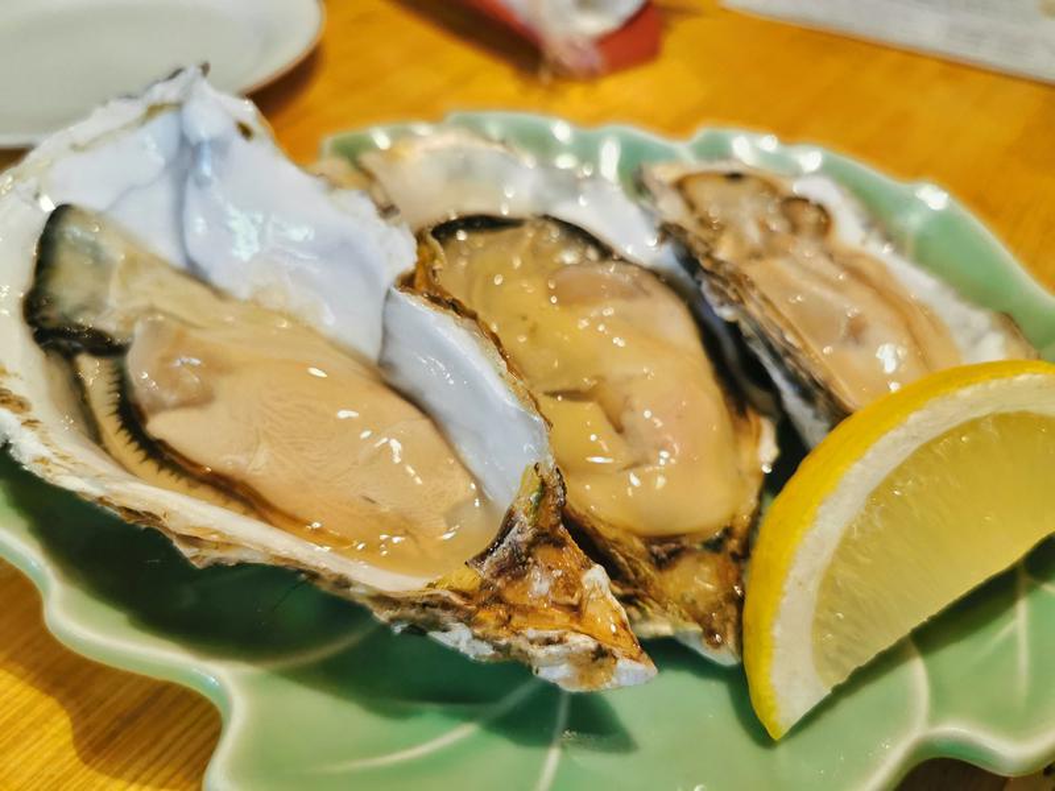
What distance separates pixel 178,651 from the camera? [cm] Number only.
18.0

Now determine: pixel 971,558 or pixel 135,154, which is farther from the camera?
pixel 135,154

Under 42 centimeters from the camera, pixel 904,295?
Yes

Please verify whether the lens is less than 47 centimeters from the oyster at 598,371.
Yes

